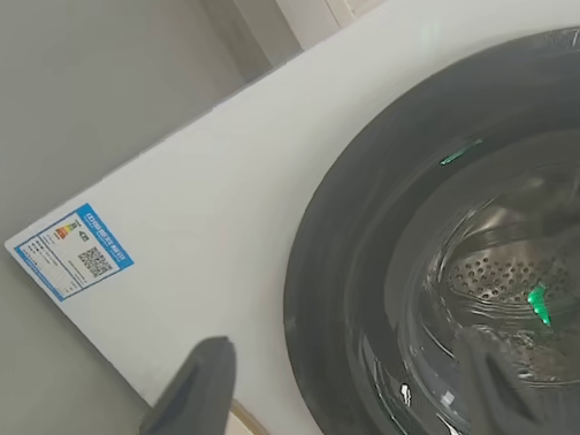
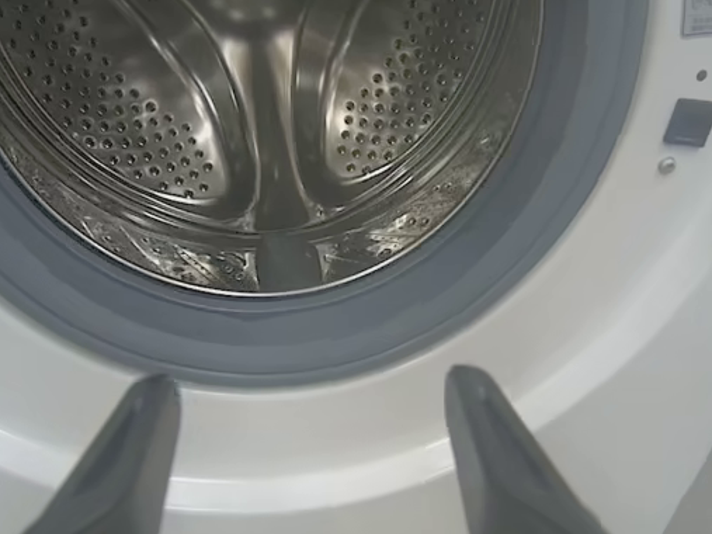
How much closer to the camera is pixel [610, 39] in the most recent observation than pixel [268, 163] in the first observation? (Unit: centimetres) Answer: 15.9 cm
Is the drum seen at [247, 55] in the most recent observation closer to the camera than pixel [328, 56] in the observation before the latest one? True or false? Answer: false
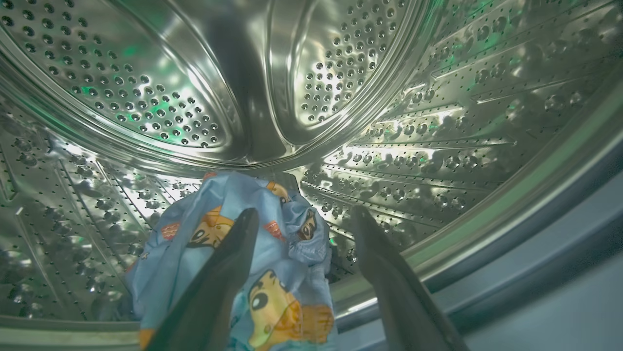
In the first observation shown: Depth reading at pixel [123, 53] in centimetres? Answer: around 93.9 cm
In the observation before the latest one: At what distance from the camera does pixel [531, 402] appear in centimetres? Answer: around 40.5 cm
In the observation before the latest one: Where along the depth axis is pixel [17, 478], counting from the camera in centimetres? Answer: around 35.8 cm
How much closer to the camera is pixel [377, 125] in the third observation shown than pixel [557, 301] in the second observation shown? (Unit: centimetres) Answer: 5.9 cm
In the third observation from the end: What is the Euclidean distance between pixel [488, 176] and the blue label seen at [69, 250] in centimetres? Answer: around 39.1 cm
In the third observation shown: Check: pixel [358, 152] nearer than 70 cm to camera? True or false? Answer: true
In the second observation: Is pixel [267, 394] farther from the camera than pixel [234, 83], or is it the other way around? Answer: pixel [234, 83]
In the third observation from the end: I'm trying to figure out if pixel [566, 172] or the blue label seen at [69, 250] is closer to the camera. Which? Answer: pixel [566, 172]
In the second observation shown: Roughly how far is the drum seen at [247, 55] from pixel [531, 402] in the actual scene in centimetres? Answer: around 40.3 cm
